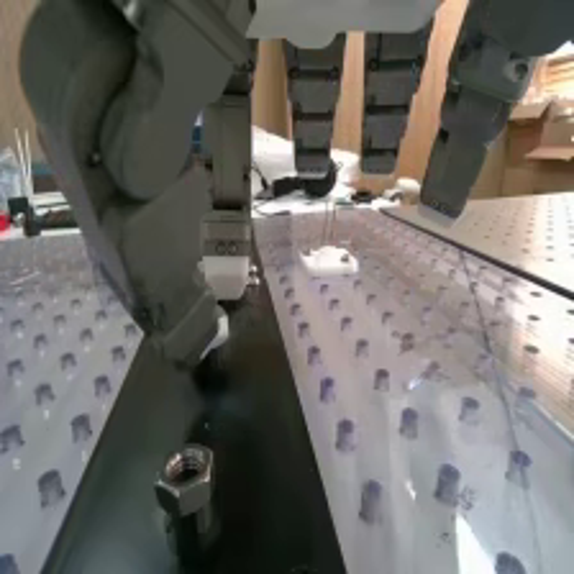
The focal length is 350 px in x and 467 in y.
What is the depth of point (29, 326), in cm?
21.4
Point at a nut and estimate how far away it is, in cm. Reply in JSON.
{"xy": [183, 485], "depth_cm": 7.9}
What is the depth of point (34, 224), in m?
0.820
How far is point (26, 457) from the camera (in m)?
0.122
